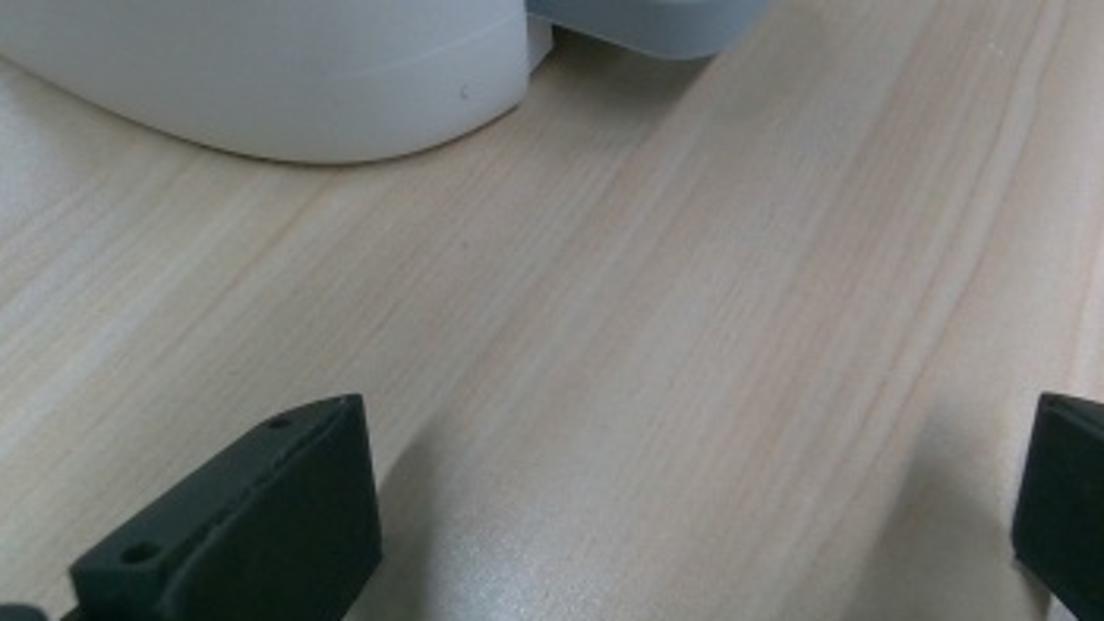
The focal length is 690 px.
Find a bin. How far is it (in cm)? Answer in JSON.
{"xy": [279, 77], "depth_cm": 11.5}
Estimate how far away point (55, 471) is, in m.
0.11
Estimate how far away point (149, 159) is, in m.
0.14
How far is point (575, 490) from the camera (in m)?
0.11
